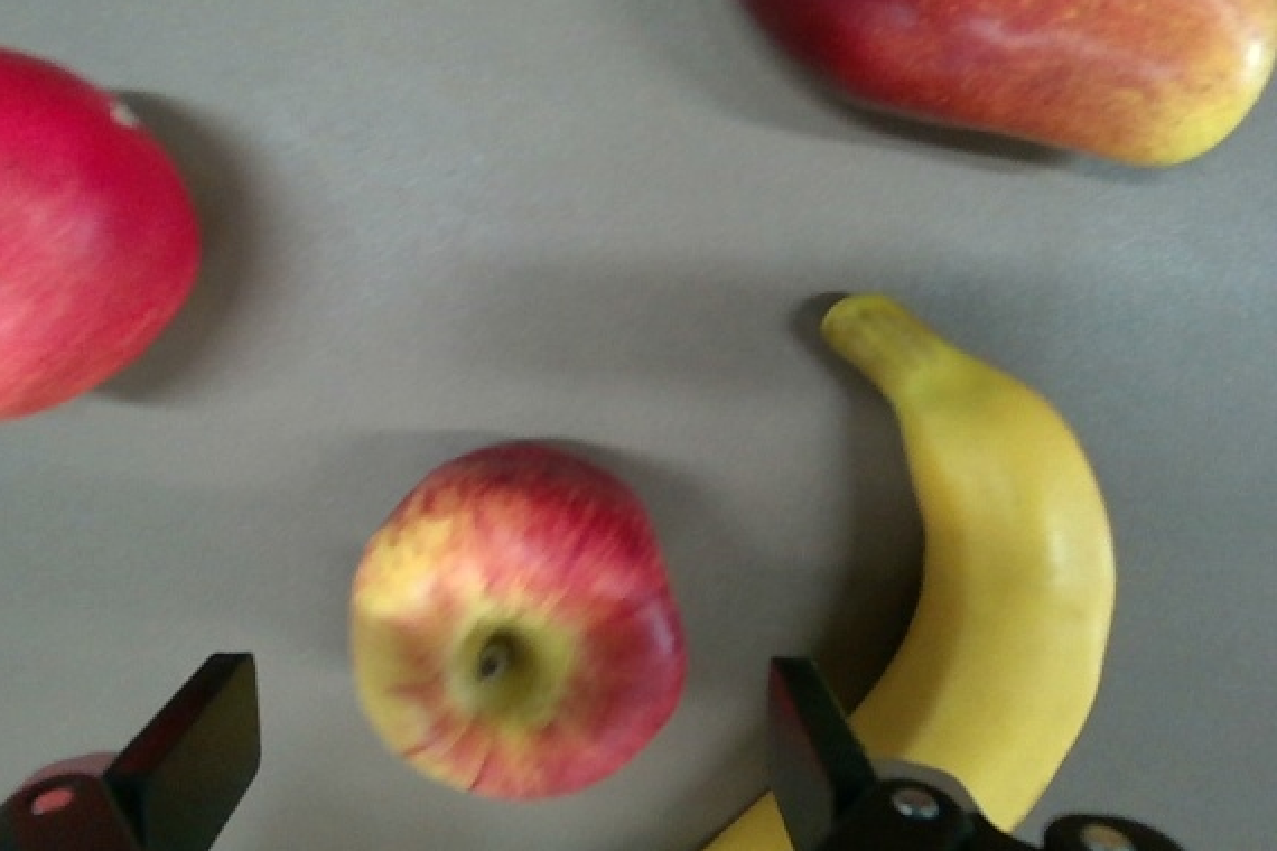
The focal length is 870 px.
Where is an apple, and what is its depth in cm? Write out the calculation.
Position in the image: (518, 637)
Edge pixels: (352, 654), (669, 591)
Apparent size = √((669 − 352)² + (654 − 591)²) = 323 px
True size ≈ 6.4 cm
Distance = focal length × true size / apparent size = 870 × 6.4 / 323 = 17.2 cm
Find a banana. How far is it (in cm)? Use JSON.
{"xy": [986, 690], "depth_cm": 19.3}
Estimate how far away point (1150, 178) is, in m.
0.212
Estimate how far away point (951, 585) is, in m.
0.201
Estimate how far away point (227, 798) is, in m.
0.138
